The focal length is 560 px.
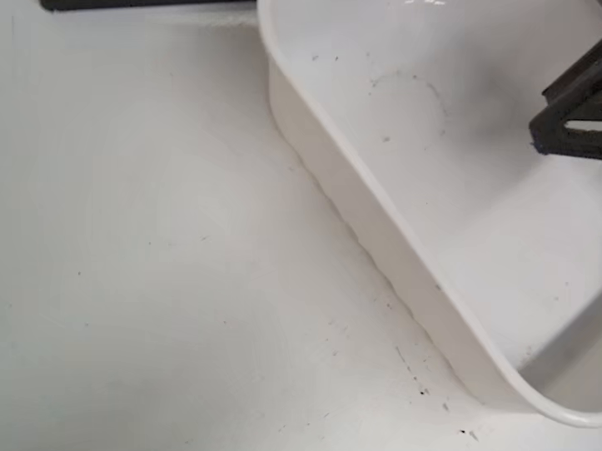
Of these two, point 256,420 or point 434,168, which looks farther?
point 434,168

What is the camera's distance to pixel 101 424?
0.244m

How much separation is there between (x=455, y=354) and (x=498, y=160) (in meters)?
0.120

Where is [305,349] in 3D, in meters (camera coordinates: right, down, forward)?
(0.003, 0.057, 0.267)

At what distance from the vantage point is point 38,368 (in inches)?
9.85

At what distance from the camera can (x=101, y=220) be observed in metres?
0.278

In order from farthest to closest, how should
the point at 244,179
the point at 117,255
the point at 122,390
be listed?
the point at 244,179 > the point at 117,255 > the point at 122,390

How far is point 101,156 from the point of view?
0.290m

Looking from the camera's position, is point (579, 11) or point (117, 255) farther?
point (579, 11)

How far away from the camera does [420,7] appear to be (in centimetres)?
34.9

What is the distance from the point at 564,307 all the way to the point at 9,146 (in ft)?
0.953

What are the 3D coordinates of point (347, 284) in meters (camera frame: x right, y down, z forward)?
(0.024, 0.029, 0.281)

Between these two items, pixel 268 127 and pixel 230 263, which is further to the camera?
pixel 268 127

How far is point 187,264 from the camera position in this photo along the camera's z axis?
0.275 metres

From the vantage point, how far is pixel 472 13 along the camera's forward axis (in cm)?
35.0

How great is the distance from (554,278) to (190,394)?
200mm

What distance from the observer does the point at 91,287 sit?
26.5cm

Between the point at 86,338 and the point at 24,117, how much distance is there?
108mm

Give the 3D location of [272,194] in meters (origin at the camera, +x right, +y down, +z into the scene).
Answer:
(-0.013, -0.013, 0.294)

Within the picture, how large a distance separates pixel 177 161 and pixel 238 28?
0.083 metres

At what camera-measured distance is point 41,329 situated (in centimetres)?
25.6

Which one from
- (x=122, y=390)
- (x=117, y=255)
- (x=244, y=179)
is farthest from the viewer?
(x=244, y=179)

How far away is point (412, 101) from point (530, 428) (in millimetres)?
178
